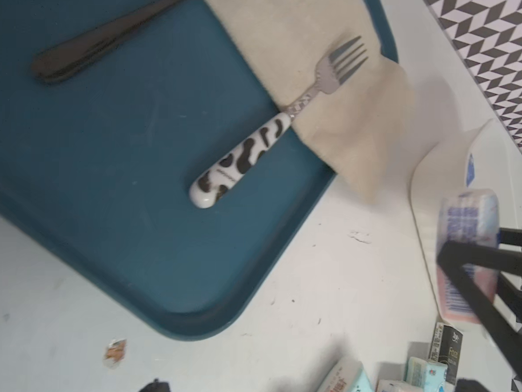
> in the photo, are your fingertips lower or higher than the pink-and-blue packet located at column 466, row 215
lower
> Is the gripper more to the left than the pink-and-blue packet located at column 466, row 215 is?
yes
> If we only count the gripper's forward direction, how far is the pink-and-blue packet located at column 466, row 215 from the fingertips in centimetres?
11.0 centimetres
